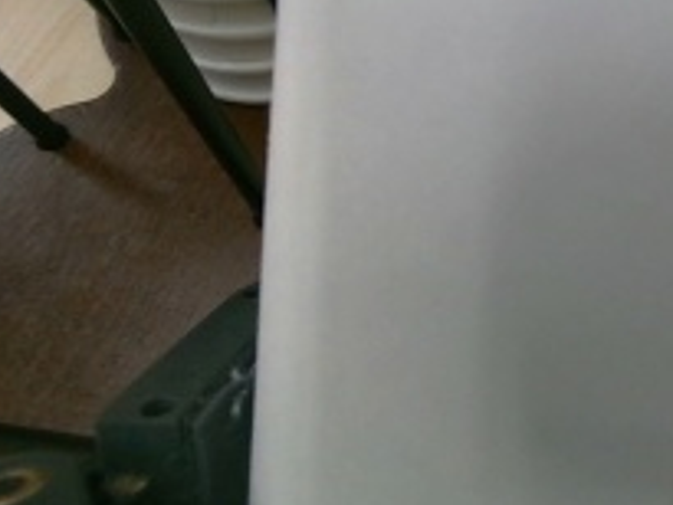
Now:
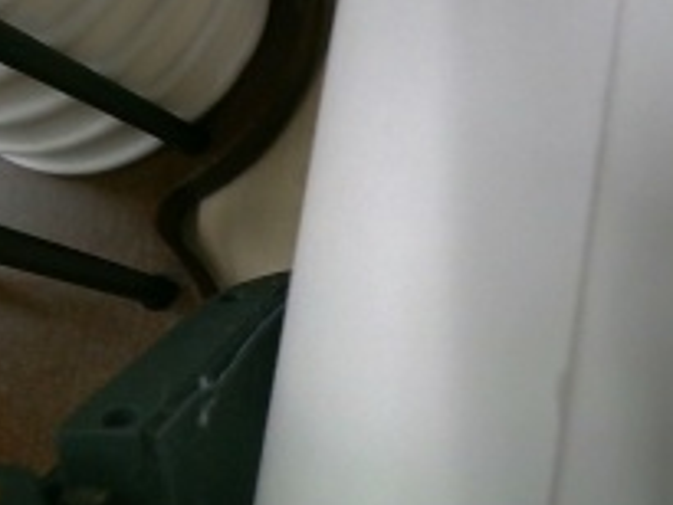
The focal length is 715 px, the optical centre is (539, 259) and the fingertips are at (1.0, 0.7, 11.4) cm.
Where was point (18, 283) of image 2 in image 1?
[144, 174]
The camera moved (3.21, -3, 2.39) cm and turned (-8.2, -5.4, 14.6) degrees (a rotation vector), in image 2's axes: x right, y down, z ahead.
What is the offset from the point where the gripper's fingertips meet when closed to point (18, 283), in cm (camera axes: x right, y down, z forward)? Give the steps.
In image 1: (144, 174)
Lens distortion: small
Without the rotation = (144, 174) rotated by (8.2, 5.4, -14.6) degrees = (201, 168)
Disparity in x = 201 − 18 = 183 px
Pixels from centre = 201 − 539 = -338 px
Depth = (focal length × move right − pixels from centre × move ahead) ÷ disparity = (715 × 3.21 − (-338) × 2.39) ÷ 183 = (2295.15 − (-807.82)) ÷ 183 = 3102.97 ÷ 183 = 17.0 cm
Right of the camera = (x − centre x) × depth ÷ focal length = (18 − 539) × 17.0 ÷ 715 = -12.4 cm
Down from the camera = (y − centre y) × depth ÷ focal length = (283 − 259) × 17.0 ÷ 715 = 0.6 cm
From the fingertips = (right, down, depth) − fingertips = (-12.4, 0.6, 17.0) − (1.0, 0.7, 11.4) = (-13.4, -0.1, 5.6) cm
Between the fingers? no
